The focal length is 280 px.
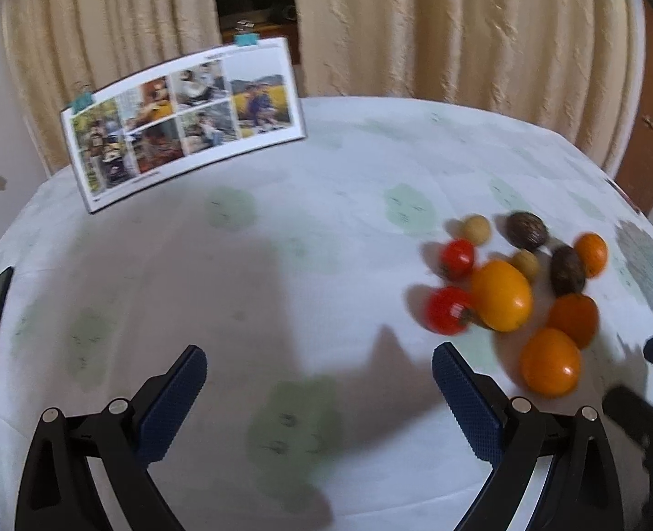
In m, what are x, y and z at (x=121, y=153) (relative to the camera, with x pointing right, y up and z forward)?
(-0.235, 0.130, 0.242)

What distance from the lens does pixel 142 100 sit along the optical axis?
0.227 metres

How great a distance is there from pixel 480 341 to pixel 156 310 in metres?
0.205

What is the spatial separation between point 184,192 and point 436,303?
0.845ft

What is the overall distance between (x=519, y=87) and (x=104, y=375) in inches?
40.98

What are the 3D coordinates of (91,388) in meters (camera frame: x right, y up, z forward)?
(-0.149, -0.079, 0.119)

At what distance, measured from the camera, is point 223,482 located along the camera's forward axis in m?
0.096

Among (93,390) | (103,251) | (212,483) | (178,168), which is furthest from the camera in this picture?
(178,168)

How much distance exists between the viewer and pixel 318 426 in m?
0.117

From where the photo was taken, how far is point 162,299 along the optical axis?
0.552ft

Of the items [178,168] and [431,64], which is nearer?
[178,168]

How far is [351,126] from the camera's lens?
0.353m

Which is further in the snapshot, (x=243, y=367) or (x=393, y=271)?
(x=393, y=271)

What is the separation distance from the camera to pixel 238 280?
0.179 m

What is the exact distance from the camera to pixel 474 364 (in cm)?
13.3

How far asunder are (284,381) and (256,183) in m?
0.194

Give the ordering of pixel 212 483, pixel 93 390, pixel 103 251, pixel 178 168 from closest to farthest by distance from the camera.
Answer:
pixel 212 483, pixel 93 390, pixel 103 251, pixel 178 168

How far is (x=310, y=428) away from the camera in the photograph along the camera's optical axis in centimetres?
11.7

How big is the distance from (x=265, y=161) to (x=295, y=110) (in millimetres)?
83

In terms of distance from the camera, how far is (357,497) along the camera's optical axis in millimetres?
93

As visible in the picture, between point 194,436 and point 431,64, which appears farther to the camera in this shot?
point 431,64

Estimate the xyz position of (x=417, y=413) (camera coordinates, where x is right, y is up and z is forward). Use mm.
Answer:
(45, -72, 119)

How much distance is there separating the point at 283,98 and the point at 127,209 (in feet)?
0.737
